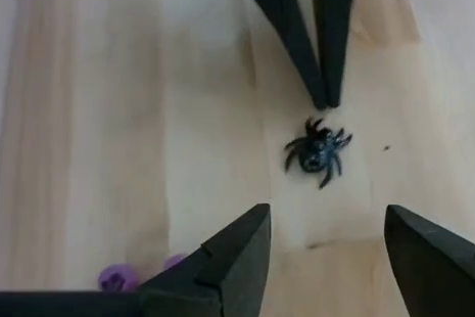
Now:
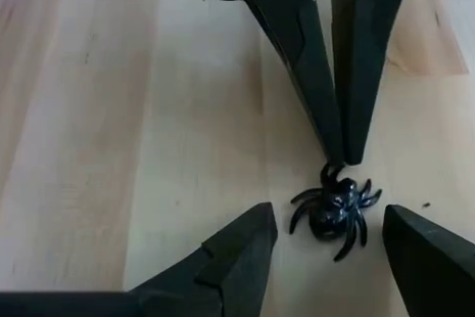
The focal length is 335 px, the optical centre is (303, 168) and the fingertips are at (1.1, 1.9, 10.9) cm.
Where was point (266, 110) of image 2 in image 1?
[258, 78]
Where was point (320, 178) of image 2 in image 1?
[305, 129]
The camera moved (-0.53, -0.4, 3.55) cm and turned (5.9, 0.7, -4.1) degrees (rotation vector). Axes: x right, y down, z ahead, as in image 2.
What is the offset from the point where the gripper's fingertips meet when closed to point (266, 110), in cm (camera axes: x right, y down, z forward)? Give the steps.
Match in image 1: (258, 78)
Lens distortion: small
Corrected for the turn = (258, 78) rotated by (-5.9, -0.7, 4.1) degrees = (260, 111)
Parallax in x = 260 - 266 = -6 px, too small to triangulate
Depth ≈ 11.2 cm
Right of the camera = (x - centre x) * depth / focal length = (266 - 303) * 11.2 / 335 = -1.2 cm
Down from the camera = (y - centre y) * depth / focal length = (110 - 168) * 11.2 / 335 = -1.9 cm
Offset = (right, down, depth) - fingertips = (-1.2, -1.9, 11.2) - (1.1, 1.9, 10.9) = (-2.3, -3.8, 0.3) cm
Is that point where the fingertips would close? no
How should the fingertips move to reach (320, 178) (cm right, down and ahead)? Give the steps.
Match in image 1: (305, 129)
Lens distortion: small
Corrected for the turn = (305, 129) rotated by (-5.9, -0.7, 4.1) degrees = (302, 164)
Parallax in x = 302 - 320 = -18 px
Pixels from centre = 302 - 303 = -1 px
Depth = (focal length * move right - pixels from centre * move ahead) / parallax = (335 * (-0.53) - (-1) * 3.55) / (-18) = (-177.55 - (-3.55)) / (-18) = -174 / (-18) = 9.7 cm
Right of the camera = (x - centre x) * depth / focal length = (320 - 303) * 9.7 / 335 = 0.5 cm
Down from the camera = (y - centre y) * depth / focal length = (178 - 168) * 9.7 / 335 = 0.3 cm
Offset = (right, down, depth) - fingertips = (0.5, 0.3, 9.7) - (1.1, 1.9, 10.9) = (-0.6, -1.6, -1.2) cm
Is that point where the fingertips would close? no
